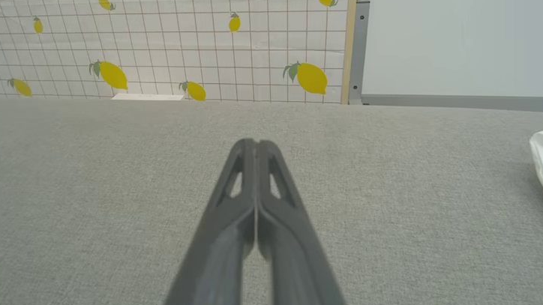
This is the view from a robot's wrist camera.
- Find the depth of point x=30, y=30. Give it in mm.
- It's 1000 millimeters away.
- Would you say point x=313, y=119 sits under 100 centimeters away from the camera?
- Yes.
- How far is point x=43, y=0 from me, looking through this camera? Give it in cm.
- Around 94.6 centimeters.
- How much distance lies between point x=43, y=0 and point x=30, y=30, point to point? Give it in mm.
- Just about 110 millimeters.
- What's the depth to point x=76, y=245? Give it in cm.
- It's 29.2 centimeters away.
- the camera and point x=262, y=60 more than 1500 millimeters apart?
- No.
